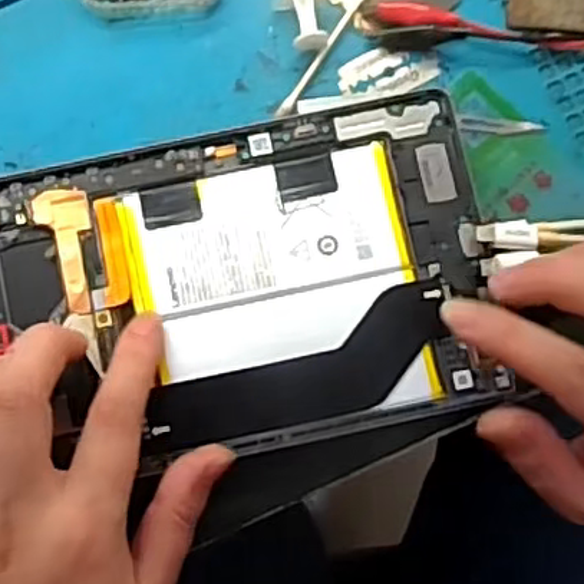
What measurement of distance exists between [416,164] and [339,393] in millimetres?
98

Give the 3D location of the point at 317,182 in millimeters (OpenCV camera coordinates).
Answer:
(10, -43, 348)

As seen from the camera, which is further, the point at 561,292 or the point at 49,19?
the point at 49,19

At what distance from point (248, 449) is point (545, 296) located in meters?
0.12

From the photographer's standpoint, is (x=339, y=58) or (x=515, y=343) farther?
(x=339, y=58)

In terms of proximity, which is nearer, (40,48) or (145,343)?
(145,343)

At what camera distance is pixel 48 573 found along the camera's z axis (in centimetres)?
27.8

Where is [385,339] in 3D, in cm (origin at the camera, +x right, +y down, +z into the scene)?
(3.6, 1.9, 33.7)

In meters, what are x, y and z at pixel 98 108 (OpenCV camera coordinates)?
(-0.081, -0.076, 0.359)

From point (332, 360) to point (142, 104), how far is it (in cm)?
13.3

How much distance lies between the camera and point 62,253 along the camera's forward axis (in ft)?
1.11

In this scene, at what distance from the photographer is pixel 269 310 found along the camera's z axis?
0.34m

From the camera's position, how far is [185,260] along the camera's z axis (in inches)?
13.41

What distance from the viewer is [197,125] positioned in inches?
14.08

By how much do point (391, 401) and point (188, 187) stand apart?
0.12m

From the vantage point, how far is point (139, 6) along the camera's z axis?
1.193 ft

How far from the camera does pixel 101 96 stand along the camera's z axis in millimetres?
360

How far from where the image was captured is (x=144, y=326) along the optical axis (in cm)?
32.7

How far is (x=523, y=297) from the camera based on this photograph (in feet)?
1.00

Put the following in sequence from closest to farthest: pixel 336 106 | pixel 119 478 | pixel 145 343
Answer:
1. pixel 119 478
2. pixel 145 343
3. pixel 336 106

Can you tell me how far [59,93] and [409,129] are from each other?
0.477 ft

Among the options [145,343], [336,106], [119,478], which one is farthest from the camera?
[336,106]
